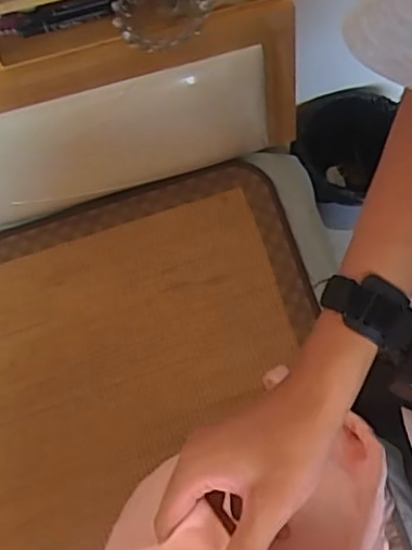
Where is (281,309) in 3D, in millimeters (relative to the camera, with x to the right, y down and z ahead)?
(123, 55, 1004)

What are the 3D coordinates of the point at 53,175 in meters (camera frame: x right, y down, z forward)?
(-0.240, -0.158, 0.958)

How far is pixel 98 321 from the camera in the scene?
101.8cm

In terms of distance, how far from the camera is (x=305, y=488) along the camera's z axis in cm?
36.7

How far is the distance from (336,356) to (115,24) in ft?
1.962

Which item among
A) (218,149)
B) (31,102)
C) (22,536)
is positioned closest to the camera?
(31,102)

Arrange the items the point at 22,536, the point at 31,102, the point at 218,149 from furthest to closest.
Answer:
the point at 218,149 > the point at 22,536 > the point at 31,102

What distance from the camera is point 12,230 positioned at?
1048 millimetres

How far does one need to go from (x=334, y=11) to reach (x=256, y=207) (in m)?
0.424

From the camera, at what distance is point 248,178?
1057 mm

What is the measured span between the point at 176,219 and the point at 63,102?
29.2cm

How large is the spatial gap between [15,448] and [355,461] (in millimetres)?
587

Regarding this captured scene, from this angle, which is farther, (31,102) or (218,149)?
(218,149)

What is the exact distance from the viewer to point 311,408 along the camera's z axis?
1.224 feet

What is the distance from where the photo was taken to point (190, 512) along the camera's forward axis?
1.266 feet

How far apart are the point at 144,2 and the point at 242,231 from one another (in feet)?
1.339

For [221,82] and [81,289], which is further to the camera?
[81,289]

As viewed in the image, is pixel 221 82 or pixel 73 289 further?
pixel 73 289

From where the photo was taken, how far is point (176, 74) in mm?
865

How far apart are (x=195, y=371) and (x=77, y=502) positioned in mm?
253

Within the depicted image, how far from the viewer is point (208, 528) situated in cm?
38.6

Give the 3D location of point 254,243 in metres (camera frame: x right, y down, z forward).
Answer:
(0.082, -0.054, 1.031)

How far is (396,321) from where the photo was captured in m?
0.381
